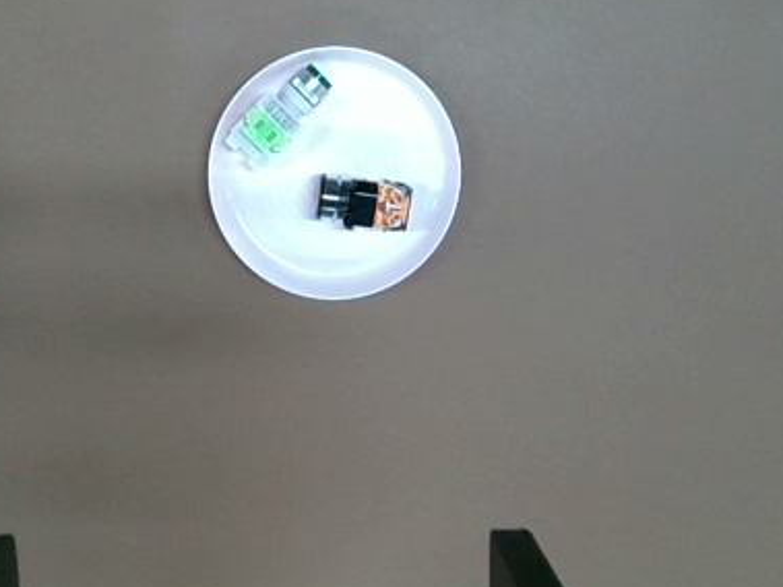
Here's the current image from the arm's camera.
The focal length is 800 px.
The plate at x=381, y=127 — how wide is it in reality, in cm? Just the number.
18.4
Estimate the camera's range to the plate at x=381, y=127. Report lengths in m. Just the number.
0.590
